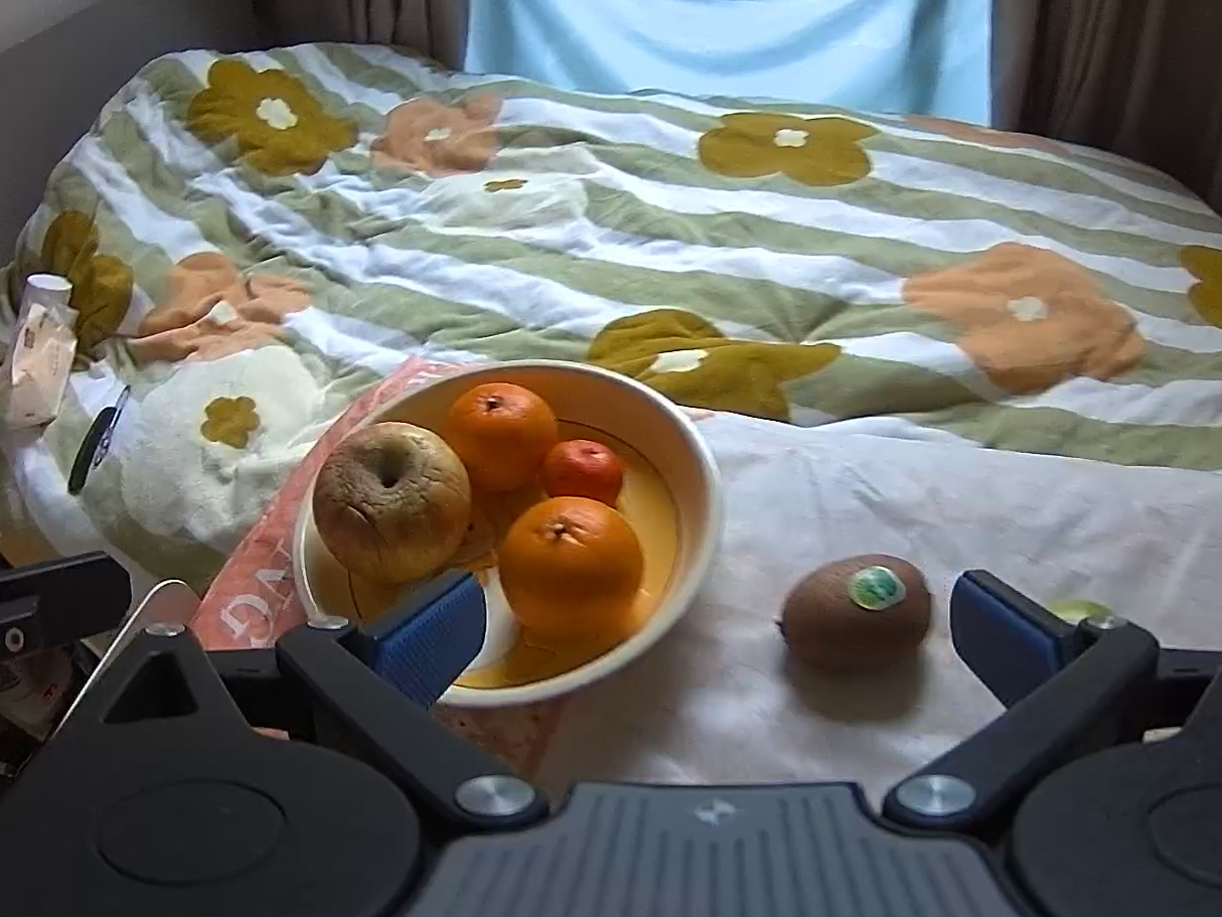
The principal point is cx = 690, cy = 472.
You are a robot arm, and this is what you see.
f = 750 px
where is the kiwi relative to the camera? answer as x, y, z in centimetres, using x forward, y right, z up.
(28.6, 6.0, -8.3)
